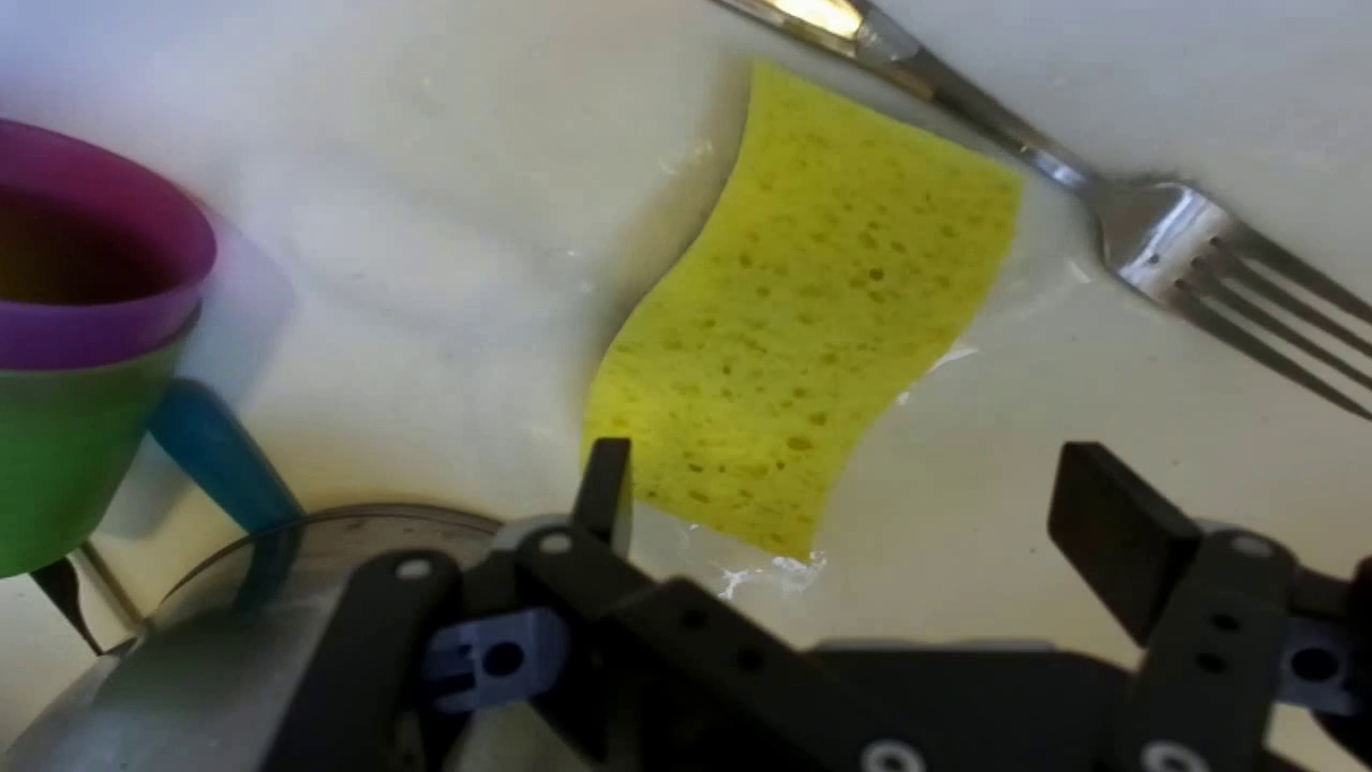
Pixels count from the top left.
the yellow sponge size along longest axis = 11.5 centimeters
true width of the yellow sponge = 6.7 centimeters
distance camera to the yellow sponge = 19.9 centimeters
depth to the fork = 19.9 centimeters
